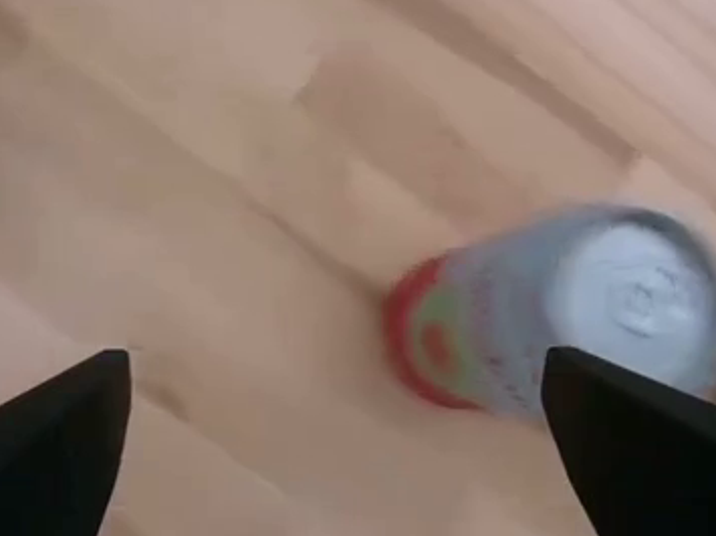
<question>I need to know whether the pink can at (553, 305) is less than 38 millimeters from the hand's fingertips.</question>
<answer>No</answer>
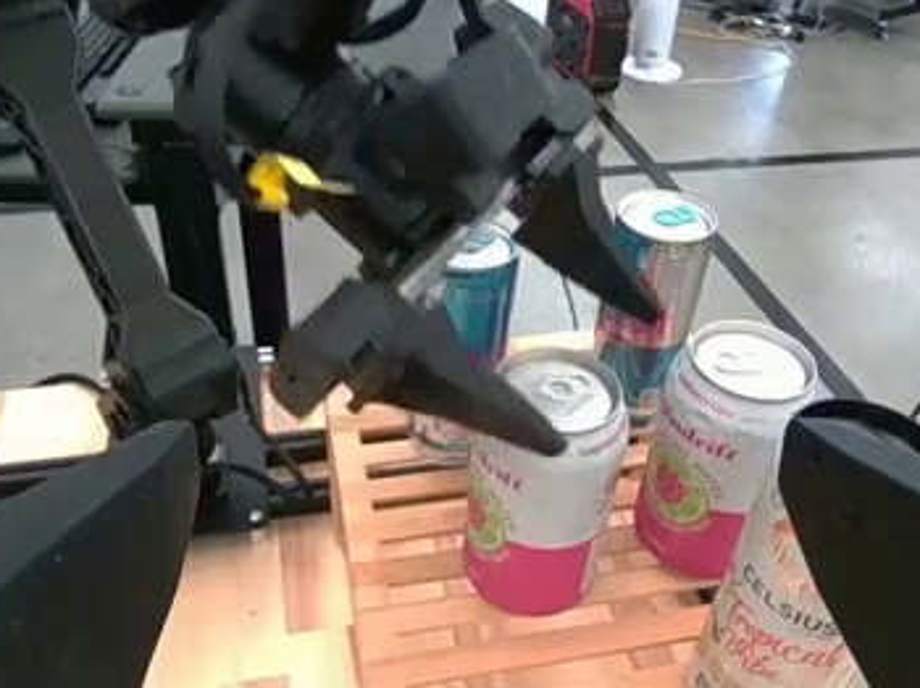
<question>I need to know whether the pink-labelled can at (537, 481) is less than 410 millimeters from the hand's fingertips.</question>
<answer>Yes</answer>
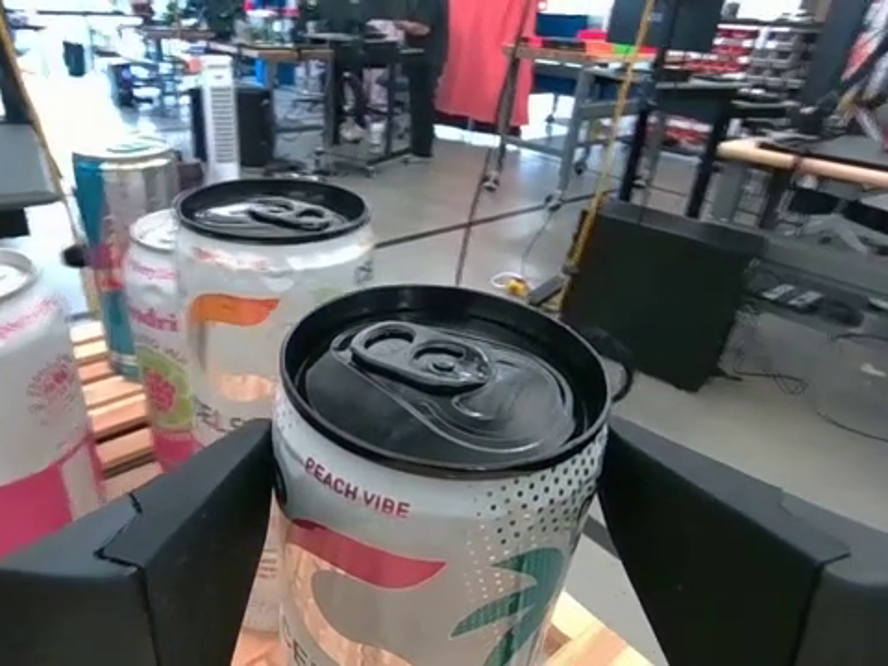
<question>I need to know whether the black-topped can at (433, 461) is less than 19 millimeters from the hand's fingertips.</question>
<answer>No</answer>
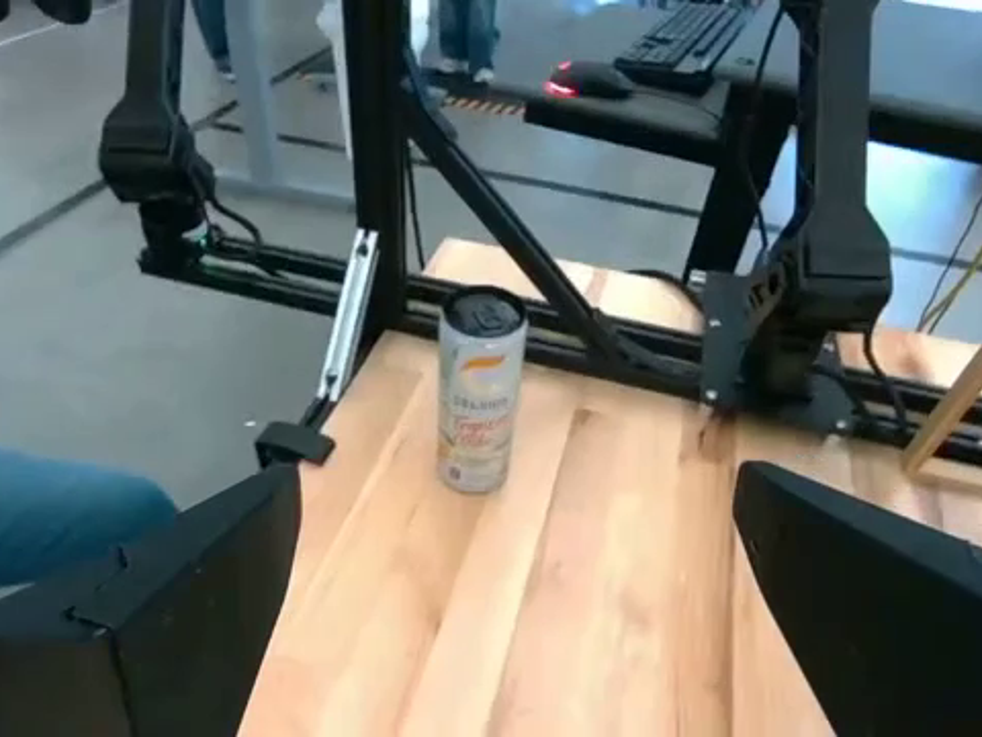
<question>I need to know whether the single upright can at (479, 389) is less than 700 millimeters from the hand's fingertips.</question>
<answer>Yes</answer>
